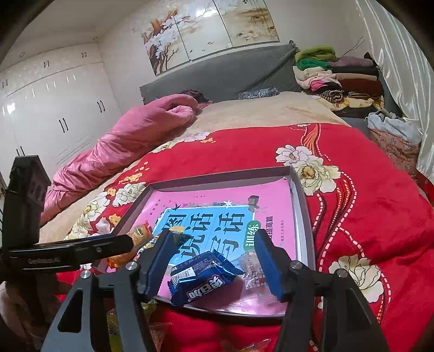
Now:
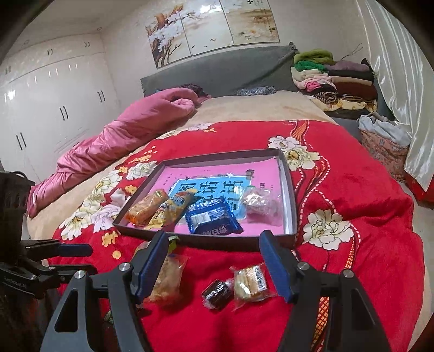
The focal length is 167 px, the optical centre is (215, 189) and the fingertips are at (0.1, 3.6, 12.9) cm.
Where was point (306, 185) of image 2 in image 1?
[328, 221]
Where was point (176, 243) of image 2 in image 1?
[157, 305]
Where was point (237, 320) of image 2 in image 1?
out of view
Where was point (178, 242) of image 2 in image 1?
[158, 303]
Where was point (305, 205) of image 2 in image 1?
[326, 253]
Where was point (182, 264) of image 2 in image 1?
[162, 331]
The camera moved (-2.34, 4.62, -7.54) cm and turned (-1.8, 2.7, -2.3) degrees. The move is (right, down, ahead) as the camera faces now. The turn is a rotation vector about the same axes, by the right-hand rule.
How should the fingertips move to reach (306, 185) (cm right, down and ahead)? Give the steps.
In image 1: (328, 221)
Lens distortion: too large to triangulate
Depth: about 25.0 cm
Right of the camera: about 15.3 cm
Down from the camera: about -0.6 cm
From the fingertips = (right, down, depth) - fingertips = (15.3, -0.6, 25.0) - (0.1, 3.6, 12.9) = (15.2, -4.2, 12.1) cm
Between the fingers? no
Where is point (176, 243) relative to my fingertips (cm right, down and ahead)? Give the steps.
In image 1: (157, 305)
Lens distortion: too large to triangulate
Depth: about 22.4 cm
Right of the camera: about -5.4 cm
Down from the camera: about 7.6 cm
From the fingertips = (right, down, depth) - fingertips = (-5.4, 7.6, 22.4) - (0.1, 3.6, 12.9) = (-5.5, 4.0, 9.5) cm
Between the fingers? no
